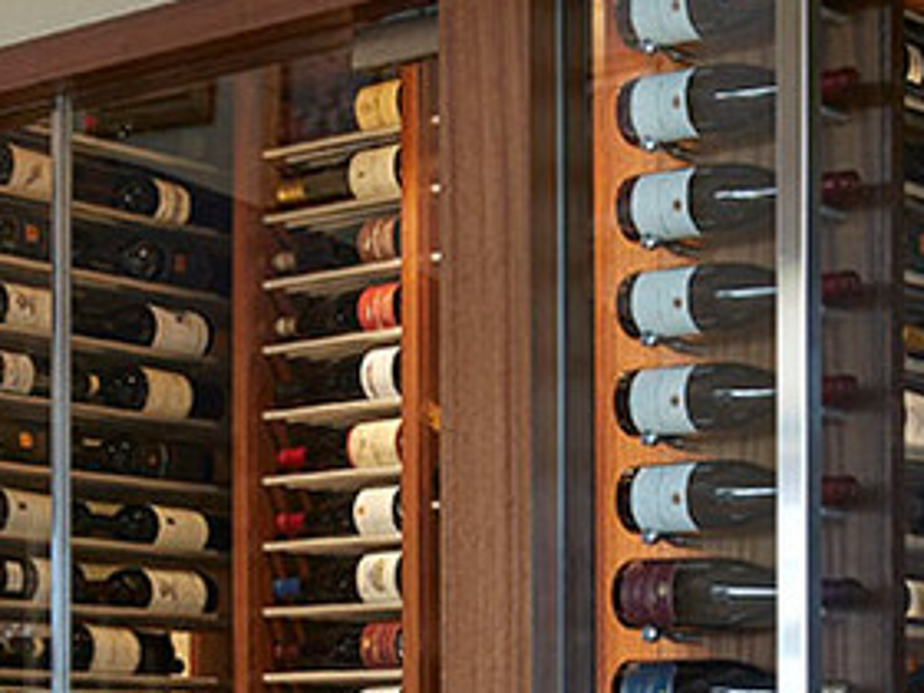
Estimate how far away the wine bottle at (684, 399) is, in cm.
334.8
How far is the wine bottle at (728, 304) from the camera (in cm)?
334.2
